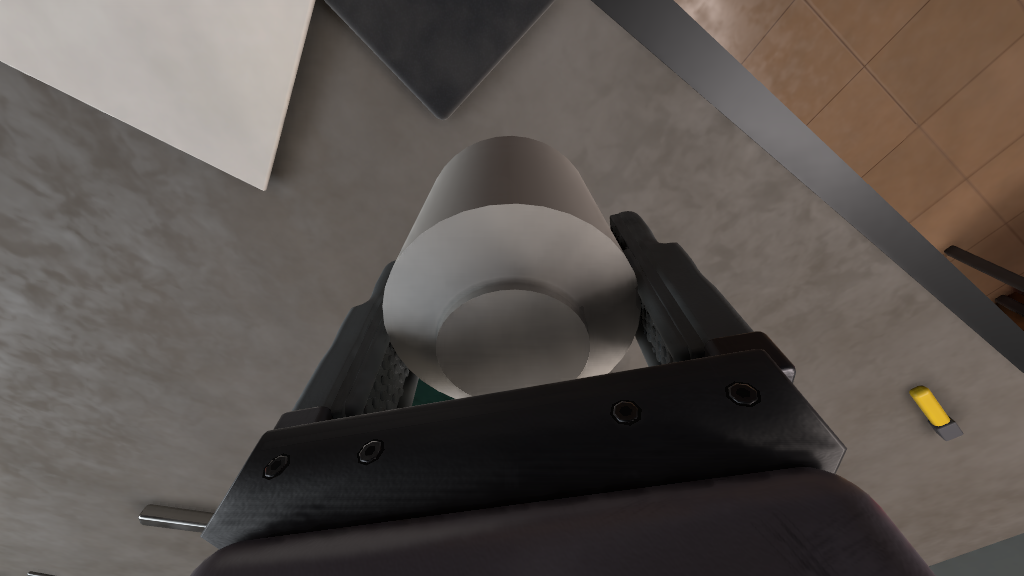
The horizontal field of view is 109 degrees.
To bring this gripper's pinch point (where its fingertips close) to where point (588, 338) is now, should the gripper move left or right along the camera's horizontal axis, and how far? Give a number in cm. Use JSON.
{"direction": "right", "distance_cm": 2.0}

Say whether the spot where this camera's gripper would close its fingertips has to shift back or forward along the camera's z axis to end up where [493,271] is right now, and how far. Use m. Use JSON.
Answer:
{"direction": "back", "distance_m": 0.060}

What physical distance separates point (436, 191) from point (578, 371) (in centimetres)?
7.5

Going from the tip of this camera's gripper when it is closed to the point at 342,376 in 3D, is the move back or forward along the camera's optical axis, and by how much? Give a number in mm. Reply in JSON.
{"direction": "back", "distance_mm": 57}

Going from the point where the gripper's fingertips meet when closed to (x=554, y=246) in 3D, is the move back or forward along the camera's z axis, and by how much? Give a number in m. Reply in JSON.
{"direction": "back", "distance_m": 0.060}

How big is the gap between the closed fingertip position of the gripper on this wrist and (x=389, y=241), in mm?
355

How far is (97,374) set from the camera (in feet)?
1.925

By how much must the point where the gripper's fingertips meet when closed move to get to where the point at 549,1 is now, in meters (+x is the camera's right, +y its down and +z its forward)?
(0.032, -0.241, 0.172)

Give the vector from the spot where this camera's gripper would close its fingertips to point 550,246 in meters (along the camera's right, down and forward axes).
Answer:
(0.009, -0.002, -0.060)

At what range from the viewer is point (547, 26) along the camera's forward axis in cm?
35.0

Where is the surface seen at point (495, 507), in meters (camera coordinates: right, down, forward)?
(-0.002, 0.032, 0.054)

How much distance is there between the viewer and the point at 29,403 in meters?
0.621

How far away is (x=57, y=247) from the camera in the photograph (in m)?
0.465

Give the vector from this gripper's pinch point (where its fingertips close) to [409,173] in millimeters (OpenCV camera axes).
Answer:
(-117, -121, 269)

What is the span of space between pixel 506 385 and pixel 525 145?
0.090 meters

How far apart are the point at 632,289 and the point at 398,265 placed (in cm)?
6.4

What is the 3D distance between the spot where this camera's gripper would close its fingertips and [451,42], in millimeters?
289

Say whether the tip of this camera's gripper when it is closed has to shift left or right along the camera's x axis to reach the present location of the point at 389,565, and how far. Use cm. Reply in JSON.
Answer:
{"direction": "left", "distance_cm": 1.6}

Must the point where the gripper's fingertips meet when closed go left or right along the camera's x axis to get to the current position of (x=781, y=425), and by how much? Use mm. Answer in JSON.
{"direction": "right", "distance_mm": 37}

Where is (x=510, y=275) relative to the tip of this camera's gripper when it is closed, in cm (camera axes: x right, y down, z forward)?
(-0.1, 0.6, -6.0)
